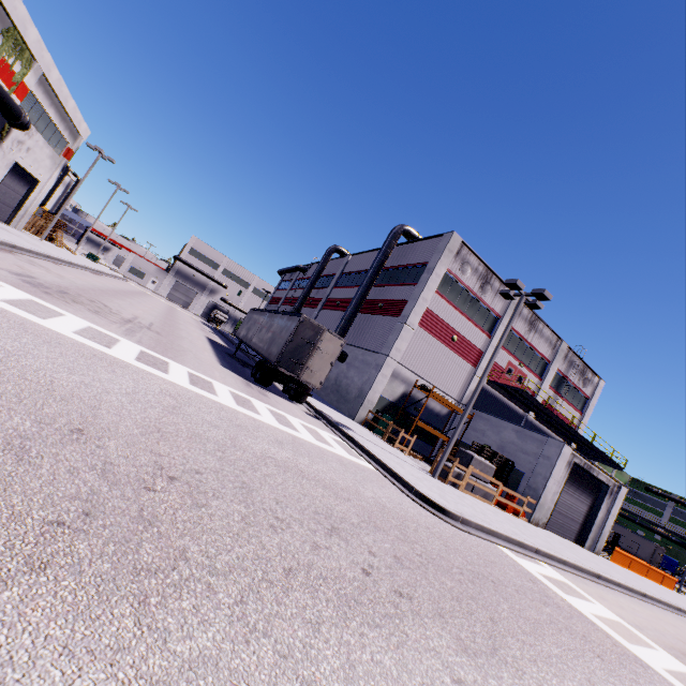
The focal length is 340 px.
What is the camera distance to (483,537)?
9.95m

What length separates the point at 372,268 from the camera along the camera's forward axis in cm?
2794

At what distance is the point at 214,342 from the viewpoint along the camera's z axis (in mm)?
28266

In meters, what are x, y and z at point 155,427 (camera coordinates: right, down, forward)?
(-2.84, 1.28, 5.21)

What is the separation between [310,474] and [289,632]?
4398 mm

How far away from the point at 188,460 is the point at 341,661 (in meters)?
3.04

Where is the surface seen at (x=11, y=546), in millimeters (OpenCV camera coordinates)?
(-2114, 1294, 2186)

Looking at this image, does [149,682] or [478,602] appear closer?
[149,682]

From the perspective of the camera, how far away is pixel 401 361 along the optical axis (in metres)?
23.9

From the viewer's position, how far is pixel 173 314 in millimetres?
34500

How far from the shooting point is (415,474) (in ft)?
44.3

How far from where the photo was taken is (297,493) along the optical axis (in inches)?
223

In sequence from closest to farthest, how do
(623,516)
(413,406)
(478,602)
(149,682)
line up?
(149,682) < (478,602) < (413,406) < (623,516)

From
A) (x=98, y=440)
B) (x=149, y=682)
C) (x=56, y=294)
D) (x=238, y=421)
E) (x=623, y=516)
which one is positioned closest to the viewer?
(x=149, y=682)

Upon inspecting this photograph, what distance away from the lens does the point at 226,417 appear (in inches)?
310

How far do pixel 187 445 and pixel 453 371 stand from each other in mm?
23614

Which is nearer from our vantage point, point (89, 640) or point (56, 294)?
point (89, 640)

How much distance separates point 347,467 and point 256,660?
737 cm

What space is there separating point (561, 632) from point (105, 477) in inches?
300

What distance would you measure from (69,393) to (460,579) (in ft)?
22.2

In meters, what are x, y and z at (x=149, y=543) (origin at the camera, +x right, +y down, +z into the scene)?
(-1.60, 1.66, 2.84)

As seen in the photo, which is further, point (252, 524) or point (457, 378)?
point (457, 378)

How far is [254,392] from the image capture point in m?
13.6
